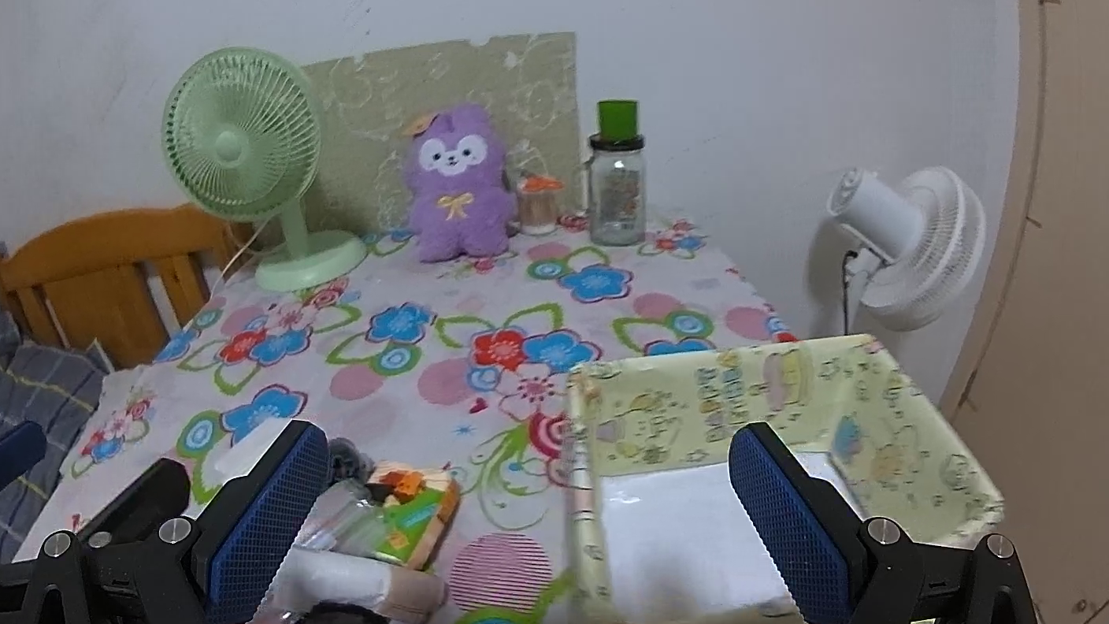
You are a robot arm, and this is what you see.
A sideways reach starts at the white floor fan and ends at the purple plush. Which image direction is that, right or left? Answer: Left.
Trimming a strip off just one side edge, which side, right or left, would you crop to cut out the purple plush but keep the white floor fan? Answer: Left.
